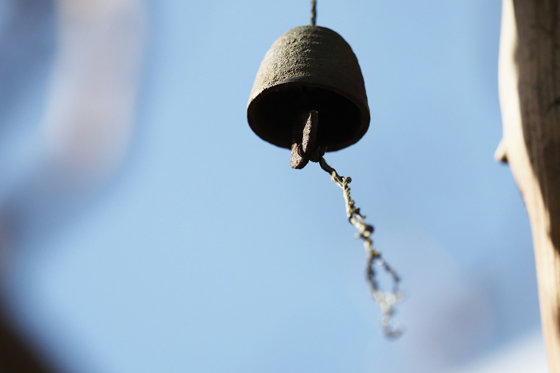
Before I do anything, I need to know how wide the bell rim is. Tell me briefly.
The breadth of the bell rim is about 65 millimetres.
What gripper opening do I need for the hanging bell at column 309, row 91? Answer in a sentence.
To grasp the hanging bell at column 309, row 91, the gripper must open about 61 millimetres.
How far does the hanging bell at column 309, row 91 lie from the point of view of this shot? Answer in a sentence.
Seen from the camera, the hanging bell at column 309, row 91 lies at a depth of 614 millimetres.
